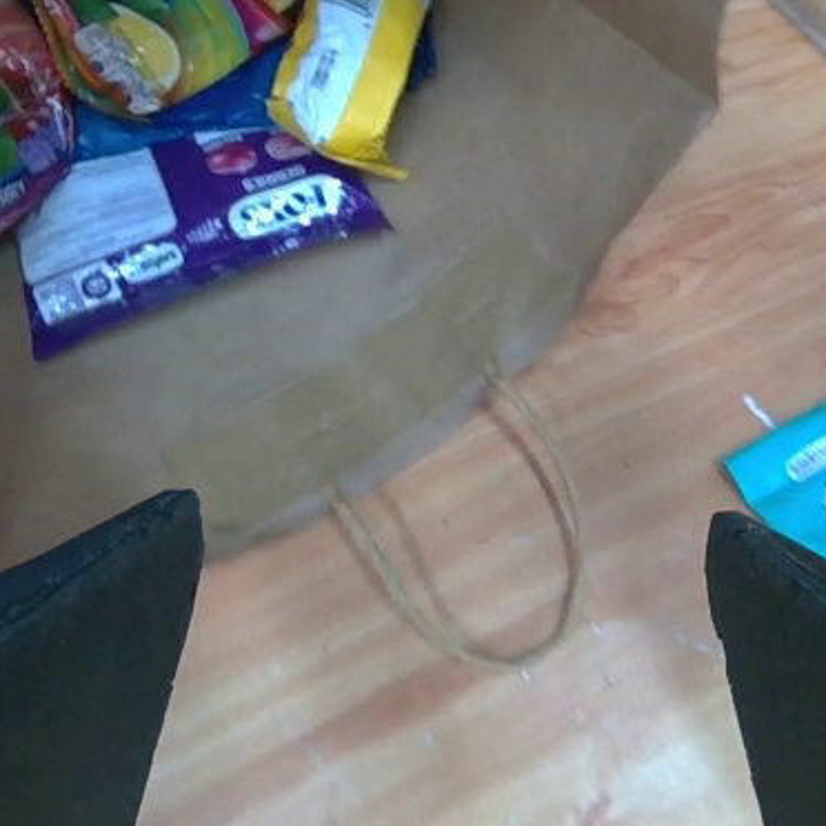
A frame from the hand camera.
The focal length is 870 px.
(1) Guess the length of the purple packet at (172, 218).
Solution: 12.0 cm
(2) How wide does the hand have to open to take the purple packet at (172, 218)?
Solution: 5.7 cm
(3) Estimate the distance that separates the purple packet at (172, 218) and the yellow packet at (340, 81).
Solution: 8.0 cm
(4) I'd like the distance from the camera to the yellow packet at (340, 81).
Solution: 30.5 cm
